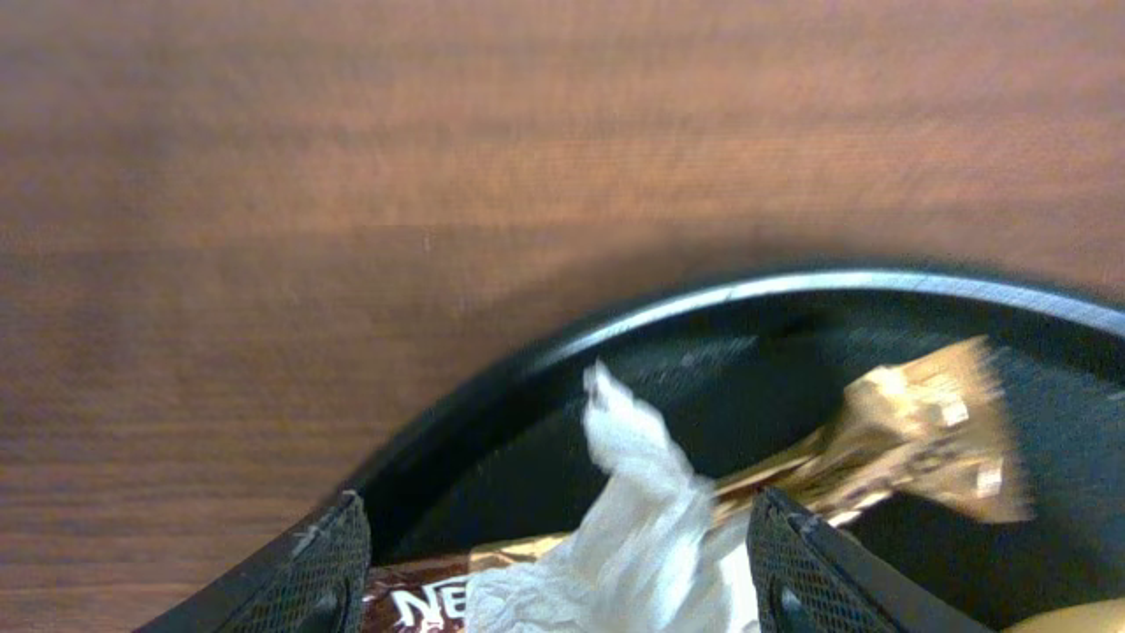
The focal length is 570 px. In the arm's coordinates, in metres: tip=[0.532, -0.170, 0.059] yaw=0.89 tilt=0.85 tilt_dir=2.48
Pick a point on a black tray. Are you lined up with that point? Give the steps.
Black tray: pixel (740, 352)
Going straight down, the gripper lands at: (563, 532)
Offset right in the image ~ 0.052 m
Offset up in the image ~ 0.050 m
Image right, in the arm's axes = (cos(yaw), sin(yaw)) = (cos(0.89), sin(0.89)) = (0.629, 0.777)
Image up, in the arm's axes = (-sin(yaw), cos(yaw)) = (-0.777, 0.629)
Move = offset right * image right + offset up * image up = 0.052 * (0.629, 0.777) + 0.050 * (-0.777, 0.629) = (-0.006, 0.072) m
New position = tip + move = (0.532, -0.170) + (-0.006, 0.072) = (0.526, -0.098) m
Length of the move = sqrt((-0.006)**2 + 0.072**2) = 0.072 m
Lined up (within 0.02 m)? 0.072 >= 0.02, so no
